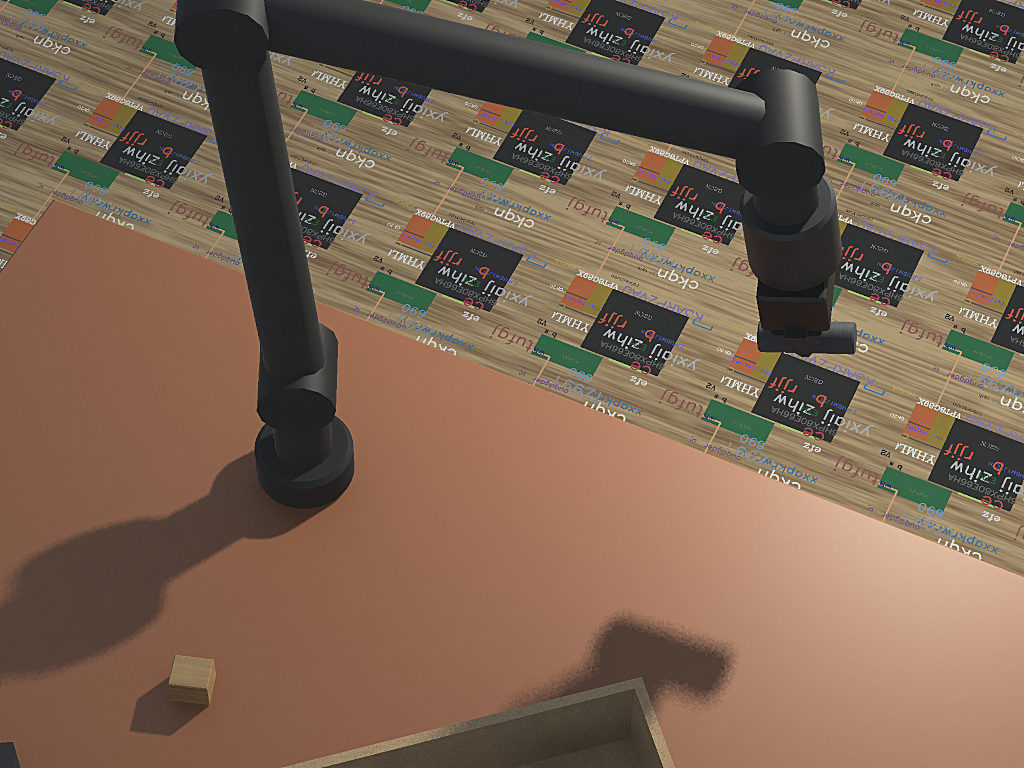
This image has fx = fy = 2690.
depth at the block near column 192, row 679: 1.9 meters
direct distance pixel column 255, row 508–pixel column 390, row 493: 0.1 meters
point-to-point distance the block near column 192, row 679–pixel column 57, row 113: 1.4 meters
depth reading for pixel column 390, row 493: 2.0 meters
